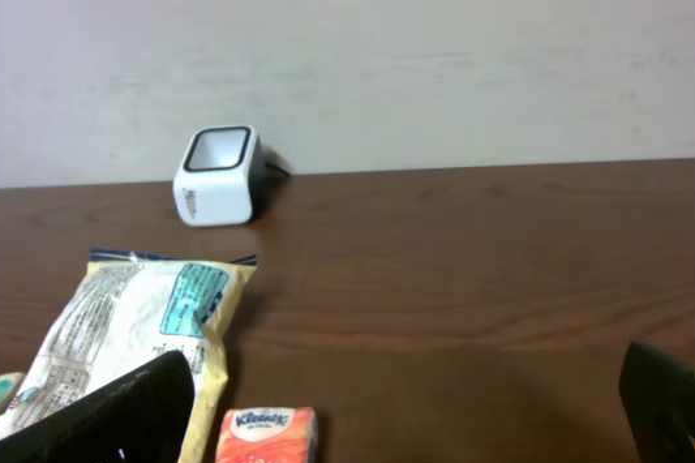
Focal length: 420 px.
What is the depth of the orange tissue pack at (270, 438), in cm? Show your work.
Real span: about 5.2 cm
Edge pixels: (219, 438), (316, 438)
Span in the image = 316 - 219 = 97 px
Distance from the camera = focal length * real span / span in the image = 420 * 5.2 / 97 = 22.5 cm
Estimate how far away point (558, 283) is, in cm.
37.4
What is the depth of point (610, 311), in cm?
34.0
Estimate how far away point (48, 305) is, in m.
0.395
